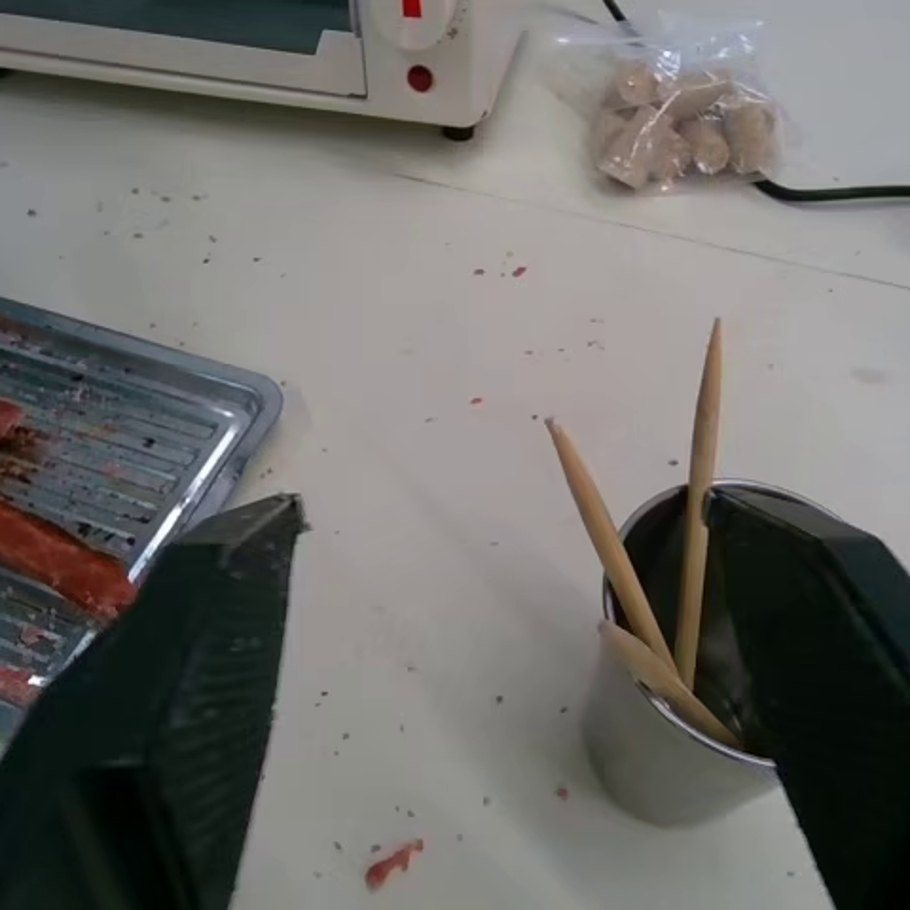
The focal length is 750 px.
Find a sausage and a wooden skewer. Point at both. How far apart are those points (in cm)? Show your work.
Sausage: at (18, 539), depth: about 24.0 cm
Wooden skewer: at (600, 526), depth: about 15.1 cm
Gap across the image: about 17.3 cm
Depth gap = 24.0 - 15.1 = 8.9 cm
Total distance = sqrt(gap across the image^2 + depth gap^2) = sqrt(17.3^2 + 8.9^2) = 19.5 cm
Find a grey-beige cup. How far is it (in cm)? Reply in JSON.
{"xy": [679, 757], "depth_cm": 15.4}
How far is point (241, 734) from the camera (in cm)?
7.4
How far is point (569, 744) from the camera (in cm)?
23.3
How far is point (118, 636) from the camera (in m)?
0.067
